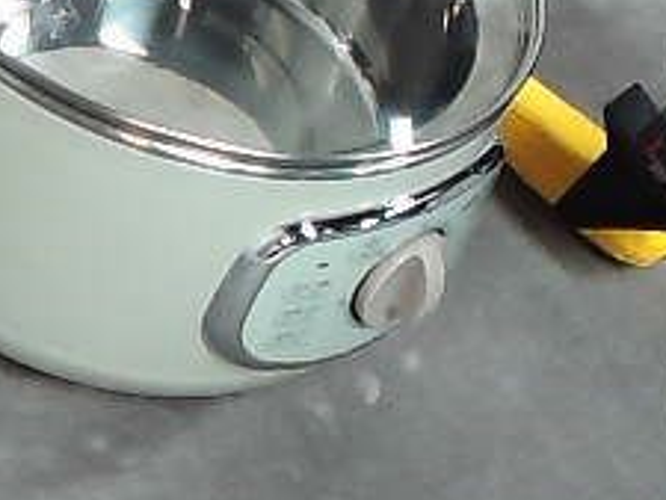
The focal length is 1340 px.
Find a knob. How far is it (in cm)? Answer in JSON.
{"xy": [404, 282], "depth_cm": 42.9}
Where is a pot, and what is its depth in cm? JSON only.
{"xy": [167, 66], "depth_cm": 57.6}
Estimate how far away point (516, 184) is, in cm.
61.8
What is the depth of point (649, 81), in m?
0.711
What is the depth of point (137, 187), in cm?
38.2
